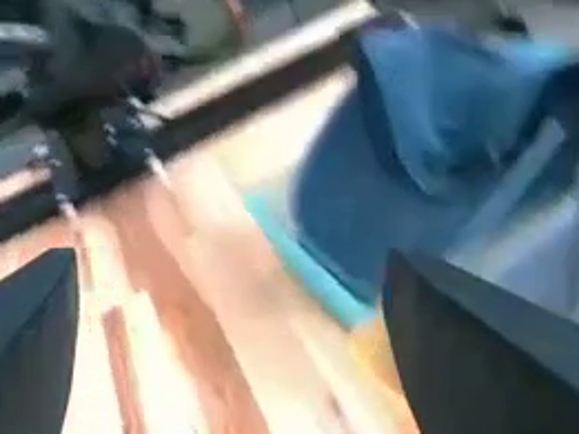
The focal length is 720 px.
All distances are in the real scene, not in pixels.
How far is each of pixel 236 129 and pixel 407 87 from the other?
0.317 metres

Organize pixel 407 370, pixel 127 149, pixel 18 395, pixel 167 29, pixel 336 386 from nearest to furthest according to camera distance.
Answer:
1. pixel 18 395
2. pixel 407 370
3. pixel 336 386
4. pixel 167 29
5. pixel 127 149

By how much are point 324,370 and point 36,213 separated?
0.444 m

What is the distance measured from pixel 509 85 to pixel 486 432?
44.5 centimetres

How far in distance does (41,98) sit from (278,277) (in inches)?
13.51

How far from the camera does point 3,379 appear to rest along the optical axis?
70 millimetres

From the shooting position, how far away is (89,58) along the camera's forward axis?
0.531 meters

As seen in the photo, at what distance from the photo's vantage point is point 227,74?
0.937 metres

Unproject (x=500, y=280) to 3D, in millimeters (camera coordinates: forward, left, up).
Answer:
(388, -104, -31)

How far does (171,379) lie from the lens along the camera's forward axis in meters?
0.501

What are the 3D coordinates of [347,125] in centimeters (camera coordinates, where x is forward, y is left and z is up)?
(53.0, -4.0, 6.7)

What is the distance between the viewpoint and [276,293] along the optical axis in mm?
542

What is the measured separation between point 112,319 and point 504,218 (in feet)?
1.037

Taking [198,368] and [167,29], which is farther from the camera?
[167,29]

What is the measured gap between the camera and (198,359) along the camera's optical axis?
507mm

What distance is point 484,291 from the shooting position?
0.307 feet

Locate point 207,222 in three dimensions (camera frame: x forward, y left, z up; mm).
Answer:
(653, 75, -5)

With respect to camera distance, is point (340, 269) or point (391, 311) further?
point (340, 269)

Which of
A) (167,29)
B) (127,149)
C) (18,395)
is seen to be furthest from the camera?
(127,149)

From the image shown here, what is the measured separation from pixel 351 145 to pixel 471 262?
159 mm

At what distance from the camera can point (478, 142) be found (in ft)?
1.633

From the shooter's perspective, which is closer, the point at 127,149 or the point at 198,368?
the point at 198,368

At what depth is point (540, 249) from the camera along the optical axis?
38.8cm
